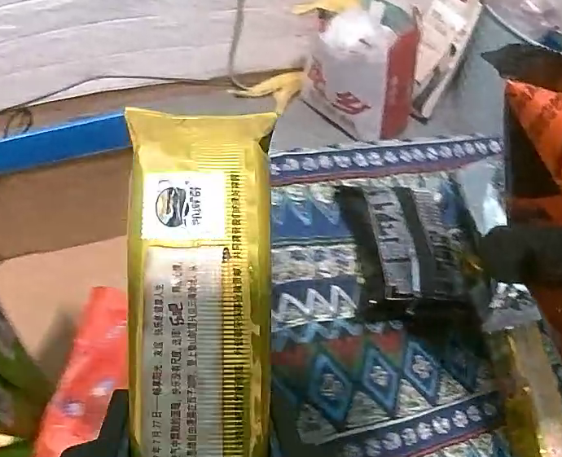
The point at (315, 231) closer than 9 inches to the lens? Answer: No
Is the point at (289, 171) nearer than 7 inches to the camera or not? Answer: No
Which lies at a shorter distance from the camera: the point at (344, 281) or the point at (21, 204)? Answer: The point at (21, 204)
Checking: how far is the point at (382, 399) from my camera right now? Answer: 11.3 inches
